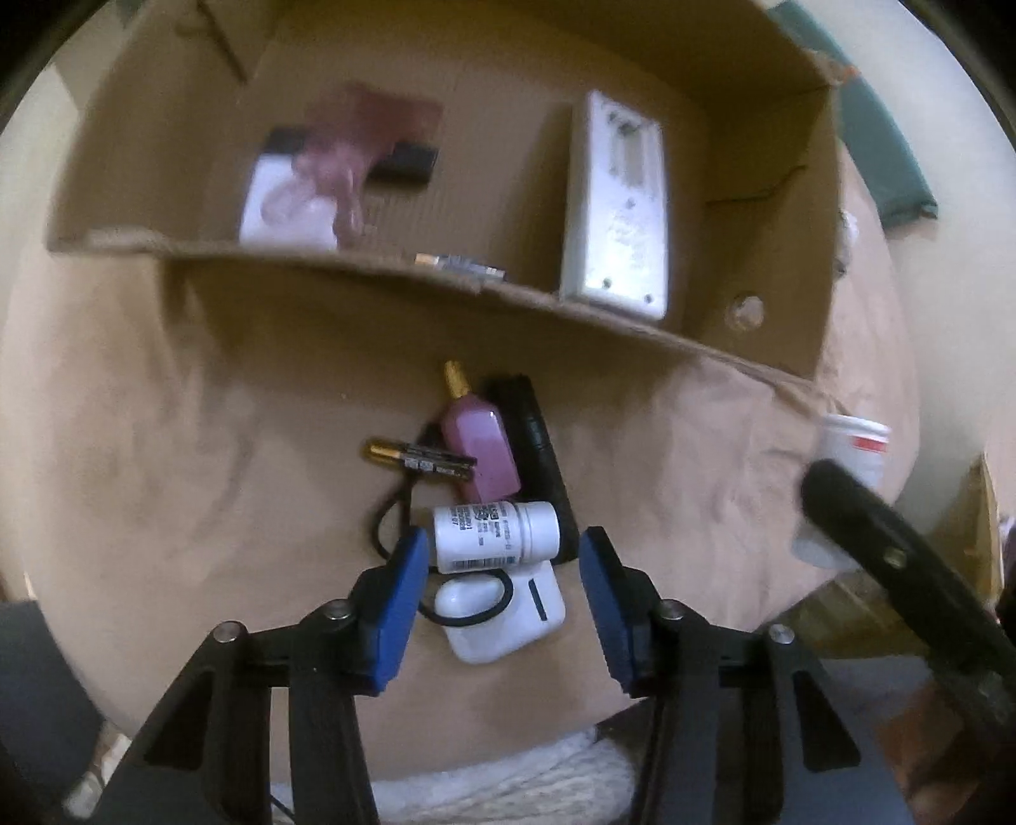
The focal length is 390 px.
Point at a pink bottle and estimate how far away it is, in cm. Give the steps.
Location: (470, 422)
Edge pixels: (444, 440), (502, 422)
Apparent size = sqrt((502 - 444)**2 + (440 - 422)**2) = 61 px
True size ~ 2.5 cm
Depth = focal length * true size / apparent size = 390 * 2.5 / 61 = 16.0 cm
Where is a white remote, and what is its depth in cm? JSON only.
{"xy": [615, 238], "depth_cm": 14.8}
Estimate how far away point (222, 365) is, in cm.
12.8
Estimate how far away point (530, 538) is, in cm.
14.5
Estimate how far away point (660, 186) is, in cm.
15.6
